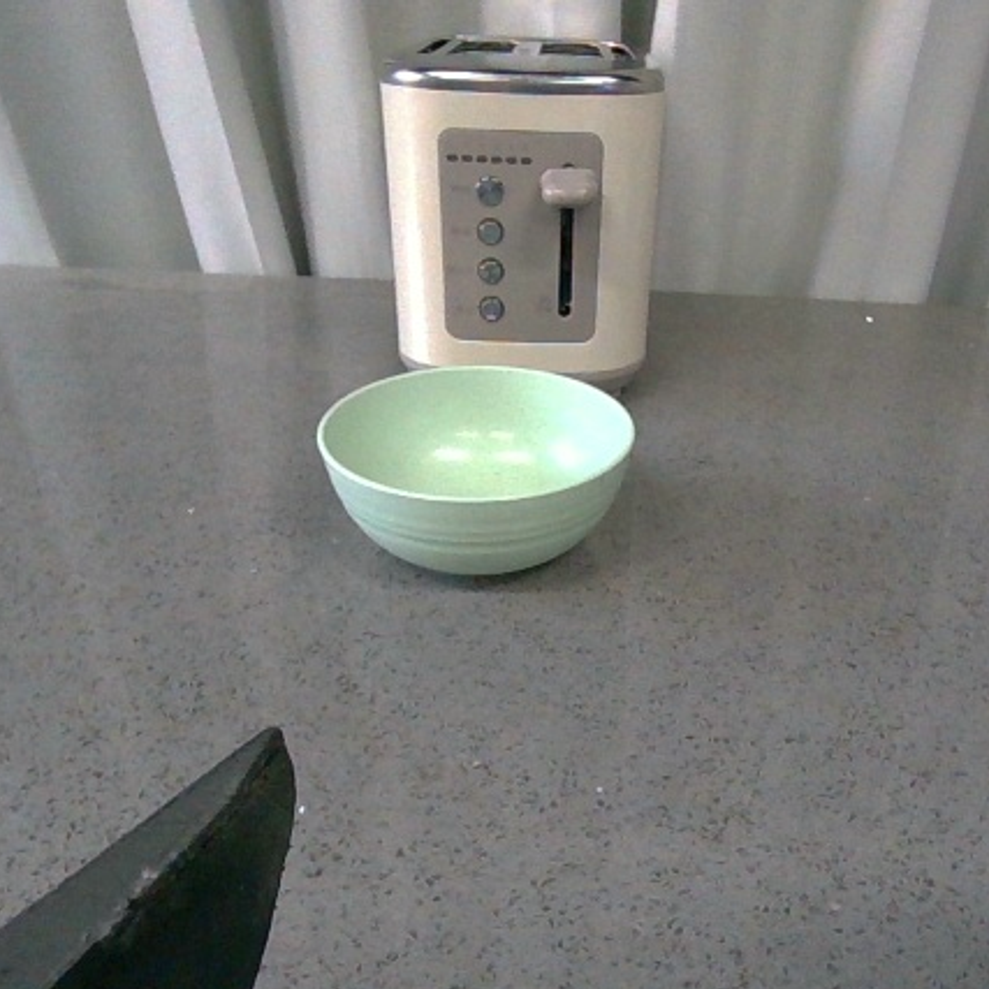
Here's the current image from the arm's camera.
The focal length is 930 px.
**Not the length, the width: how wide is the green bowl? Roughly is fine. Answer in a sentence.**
For the green bowl, the width is 12 cm.

